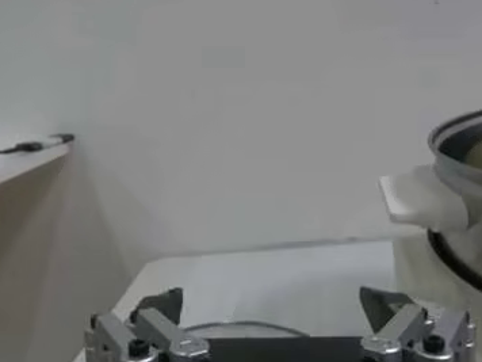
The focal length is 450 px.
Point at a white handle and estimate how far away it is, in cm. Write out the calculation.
Position in the image: (424, 205)
Edge pixels: (388, 213), (455, 193)
Span in the image = sqrt((455 - 388)^2 + (213 - 193)^2) = 70 px
Real span ≈ 4.2 cm
Depth = focal length * real span / span in the image = 450 * 4.2 / 70 = 27.0 cm
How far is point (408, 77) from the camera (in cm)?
60.1
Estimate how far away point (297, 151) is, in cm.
65.7
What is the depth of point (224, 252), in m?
0.725
